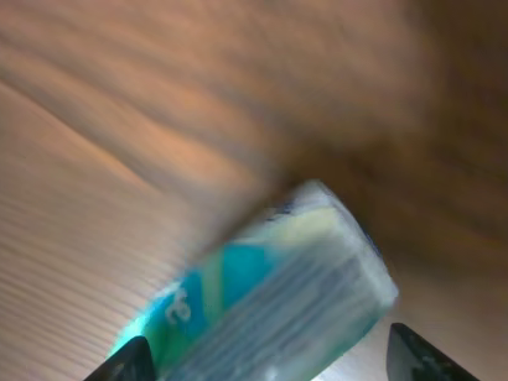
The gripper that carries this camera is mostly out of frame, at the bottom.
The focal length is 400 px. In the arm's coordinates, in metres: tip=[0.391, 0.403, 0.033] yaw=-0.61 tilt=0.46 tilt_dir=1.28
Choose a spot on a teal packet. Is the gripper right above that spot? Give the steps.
Teal packet: pixel (276, 303)
Spot straight below the gripper: (260, 366)
Offset right in the picture ≈ 0.004 m
Offset up in the picture ≈ 0.015 m
Picture right, in the arm's axes = (cos(yaw), sin(yaw)) = (cos(-0.61), sin(-0.61)) = (0.820, -0.573)
Picture up, in the arm's axes = (-sin(yaw), cos(yaw)) = (0.573, 0.820)
Move = offset right × picture right + offset up × picture up = 0.004 × (0.820, -0.573) + 0.015 × (0.573, 0.820) = (0.012, 0.010) m
New position = tip + move = (0.391, 0.403) + (0.012, 0.010) = (0.403, 0.413) m
Length of the move = √(0.012² + 0.010²) = 0.016 m
Lined up (within 0.02 m)? 0.016 < 0.02, so yes
